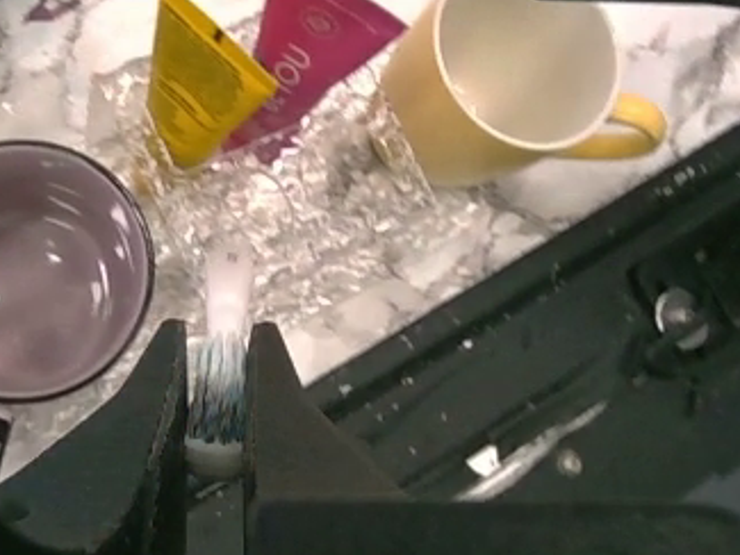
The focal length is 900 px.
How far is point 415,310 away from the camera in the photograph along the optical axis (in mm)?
433

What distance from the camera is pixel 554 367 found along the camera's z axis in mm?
454

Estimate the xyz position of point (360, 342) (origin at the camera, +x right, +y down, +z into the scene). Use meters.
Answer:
(-0.005, 0.030, 0.421)

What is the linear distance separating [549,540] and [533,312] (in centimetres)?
42.7

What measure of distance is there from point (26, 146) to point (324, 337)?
0.17 meters

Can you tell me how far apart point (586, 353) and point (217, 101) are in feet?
0.84

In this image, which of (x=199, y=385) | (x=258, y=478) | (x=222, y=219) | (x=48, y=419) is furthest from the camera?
(x=222, y=219)

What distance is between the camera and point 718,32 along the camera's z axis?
0.53 meters

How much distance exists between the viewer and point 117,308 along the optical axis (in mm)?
318

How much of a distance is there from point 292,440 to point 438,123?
27.1cm

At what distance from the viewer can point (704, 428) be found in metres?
0.47

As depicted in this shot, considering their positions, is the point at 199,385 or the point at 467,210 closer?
the point at 199,385

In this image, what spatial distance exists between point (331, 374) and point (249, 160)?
0.11m

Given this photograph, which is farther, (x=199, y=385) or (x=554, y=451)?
(x=554, y=451)

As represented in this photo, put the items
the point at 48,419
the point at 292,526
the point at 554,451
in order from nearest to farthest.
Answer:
the point at 292,526 → the point at 48,419 → the point at 554,451

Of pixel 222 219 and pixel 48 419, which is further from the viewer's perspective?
pixel 222 219

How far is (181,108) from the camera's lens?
0.966 feet

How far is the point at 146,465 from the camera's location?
88 millimetres

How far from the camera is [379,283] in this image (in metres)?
0.43

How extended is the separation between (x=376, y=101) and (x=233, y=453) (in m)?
0.27

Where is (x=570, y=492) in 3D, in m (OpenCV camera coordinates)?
(0.094, 0.102, 0.443)

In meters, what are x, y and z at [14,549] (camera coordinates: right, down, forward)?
(-0.017, 0.013, 0.041)

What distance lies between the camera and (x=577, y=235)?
47.1cm
